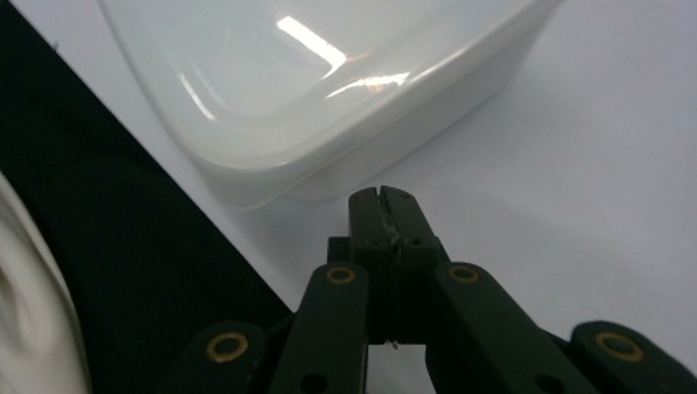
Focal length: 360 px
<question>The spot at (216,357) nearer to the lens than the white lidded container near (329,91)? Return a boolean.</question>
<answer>True</answer>
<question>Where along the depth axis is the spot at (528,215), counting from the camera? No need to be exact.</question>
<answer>0.14 m.</answer>
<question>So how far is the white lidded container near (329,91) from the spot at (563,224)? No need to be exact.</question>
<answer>0.11 m.</answer>
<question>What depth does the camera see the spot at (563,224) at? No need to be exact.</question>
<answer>0.13 m.</answer>
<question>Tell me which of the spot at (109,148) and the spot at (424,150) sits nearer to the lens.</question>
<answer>The spot at (424,150).</answer>
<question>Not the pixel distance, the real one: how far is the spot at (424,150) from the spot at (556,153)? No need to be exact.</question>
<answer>0.05 m.</answer>
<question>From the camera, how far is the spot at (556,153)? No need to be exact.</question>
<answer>0.14 m.</answer>
